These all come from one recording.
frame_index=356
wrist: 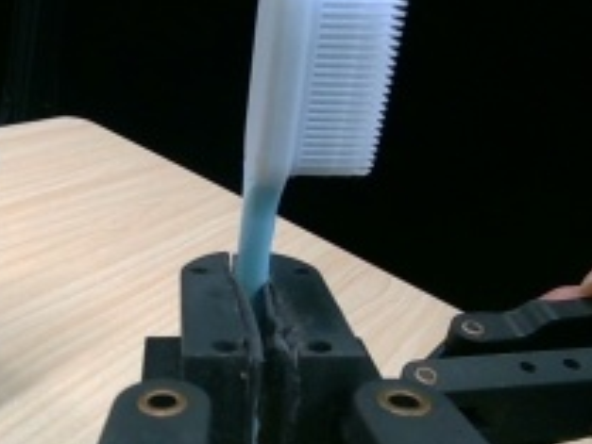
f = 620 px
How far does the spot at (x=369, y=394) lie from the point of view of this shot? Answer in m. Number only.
0.075
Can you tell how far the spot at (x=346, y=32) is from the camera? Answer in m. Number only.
0.084
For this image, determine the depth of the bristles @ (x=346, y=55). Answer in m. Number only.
0.085
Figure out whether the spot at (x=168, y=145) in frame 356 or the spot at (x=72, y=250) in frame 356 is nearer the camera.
spot at (x=72, y=250) in frame 356
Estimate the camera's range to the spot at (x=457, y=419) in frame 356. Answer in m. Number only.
0.070
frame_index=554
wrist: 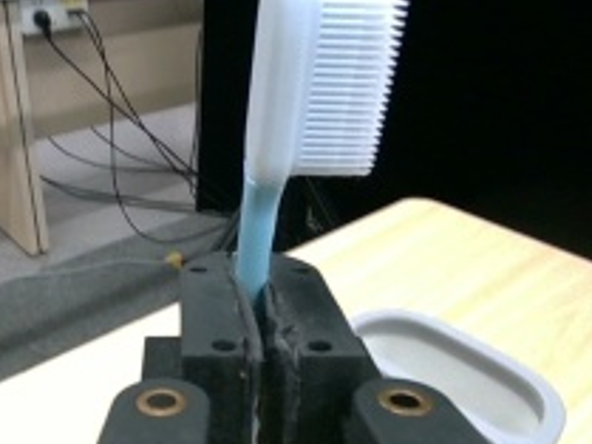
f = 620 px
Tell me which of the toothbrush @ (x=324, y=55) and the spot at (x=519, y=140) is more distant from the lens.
spot at (x=519, y=140)
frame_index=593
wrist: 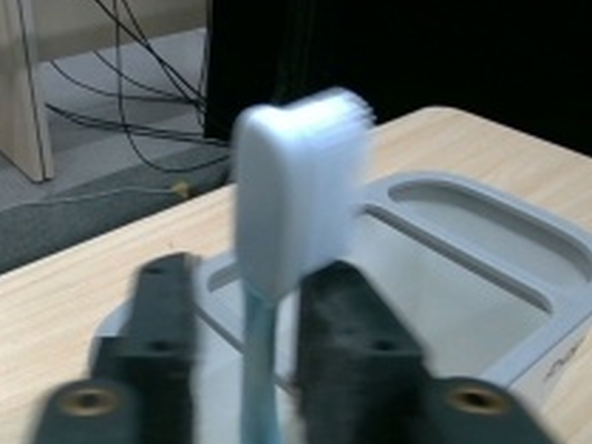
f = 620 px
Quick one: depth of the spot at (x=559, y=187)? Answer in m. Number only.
0.469
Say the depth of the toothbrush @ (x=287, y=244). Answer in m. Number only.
0.092
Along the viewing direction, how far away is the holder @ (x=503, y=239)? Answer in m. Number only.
0.215
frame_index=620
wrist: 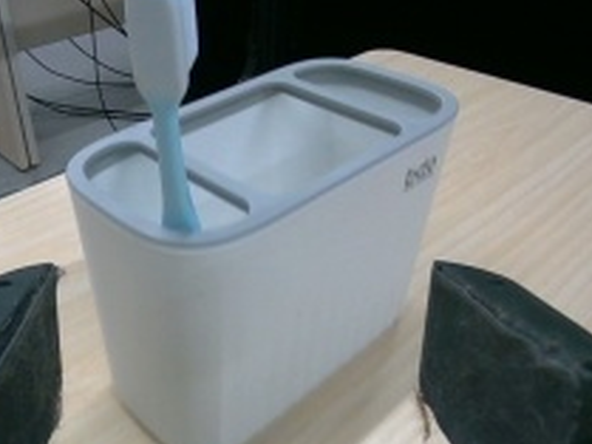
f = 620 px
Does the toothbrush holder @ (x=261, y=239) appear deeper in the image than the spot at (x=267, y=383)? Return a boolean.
false
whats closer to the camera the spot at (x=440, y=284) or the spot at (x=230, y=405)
spot at (x=440, y=284)
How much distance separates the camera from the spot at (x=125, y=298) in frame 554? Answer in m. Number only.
1.469
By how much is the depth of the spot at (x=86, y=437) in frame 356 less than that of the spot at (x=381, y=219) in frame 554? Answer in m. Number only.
0.292
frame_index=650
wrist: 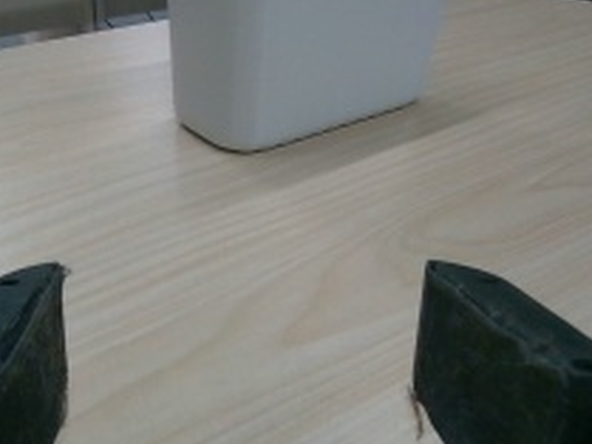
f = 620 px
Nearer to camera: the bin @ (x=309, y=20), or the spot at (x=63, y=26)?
bin @ (x=309, y=20)
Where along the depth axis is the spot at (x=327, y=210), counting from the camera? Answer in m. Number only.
0.271
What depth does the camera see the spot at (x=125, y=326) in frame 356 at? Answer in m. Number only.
0.348
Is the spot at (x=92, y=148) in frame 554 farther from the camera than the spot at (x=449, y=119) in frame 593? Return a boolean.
true
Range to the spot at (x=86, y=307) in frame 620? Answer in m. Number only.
0.303
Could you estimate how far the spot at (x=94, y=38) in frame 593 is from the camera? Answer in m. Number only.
1.474
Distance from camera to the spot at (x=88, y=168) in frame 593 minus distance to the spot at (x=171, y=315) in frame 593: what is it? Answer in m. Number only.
1.561
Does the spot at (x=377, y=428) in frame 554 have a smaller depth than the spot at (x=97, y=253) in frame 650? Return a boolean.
true
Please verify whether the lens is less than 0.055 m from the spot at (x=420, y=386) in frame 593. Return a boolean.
false
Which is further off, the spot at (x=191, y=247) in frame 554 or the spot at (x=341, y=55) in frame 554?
spot at (x=191, y=247) in frame 554
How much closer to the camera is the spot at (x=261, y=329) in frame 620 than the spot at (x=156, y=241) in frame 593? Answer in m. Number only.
0.160
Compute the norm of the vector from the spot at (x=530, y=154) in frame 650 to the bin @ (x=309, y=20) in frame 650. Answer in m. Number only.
0.133
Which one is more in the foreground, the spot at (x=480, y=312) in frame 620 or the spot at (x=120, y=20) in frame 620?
spot at (x=480, y=312) in frame 620
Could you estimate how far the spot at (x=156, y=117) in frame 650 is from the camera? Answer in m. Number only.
0.341
